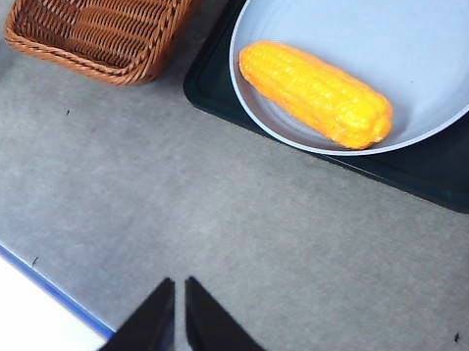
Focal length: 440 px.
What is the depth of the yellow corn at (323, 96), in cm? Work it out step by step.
Actual size ≈ 12.9 cm
Opposite edges: (243, 48), (386, 134)
Size in the image = sqrt((386 - 243)^2 + (134 - 48)^2) = 167 px
Depth = focal length * actual size / size in the image = 440 * 12.9 / 167 = 34.0 cm
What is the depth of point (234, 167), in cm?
37.0
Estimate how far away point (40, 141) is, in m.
0.466
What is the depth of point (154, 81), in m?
0.432
